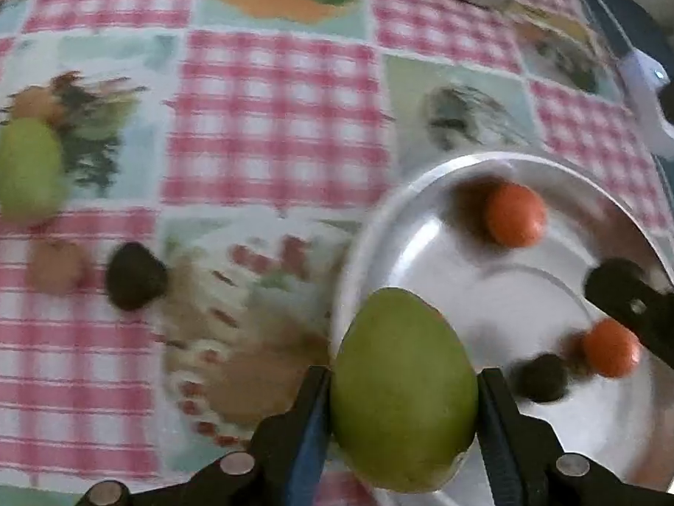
**Question:** Considering only the image's vertical axis, to reach the smaller green mango near (27, 168), which way does the brown fruit near (57, 265) need to move? Answer in JSON.
**Answer:** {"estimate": "up"}

**Question:** Judging by the image, which way, down or up, should the smaller green mango near (27, 168) go to reach the large green mango near (403, 397)? Answer in JSON.
**Answer:** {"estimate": "down"}

**Question:** Destination is the avocado. Moving the large green mango near (403, 397) there: closer to the camera or farther from the camera? Answer in JSON.
**Answer:** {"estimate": "farther"}

**Question:** Keeping the large green mango near (403, 397) where it is, which way must the smaller green mango near (27, 168) be moved to reach it, right or left? Answer in JSON.
**Answer:** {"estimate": "right"}

**Question:** From the viewpoint of the camera, is the large green mango near (403, 397) to the right or left of the round metal tray near (546, 257)? Answer in JSON.
**Answer:** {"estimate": "left"}

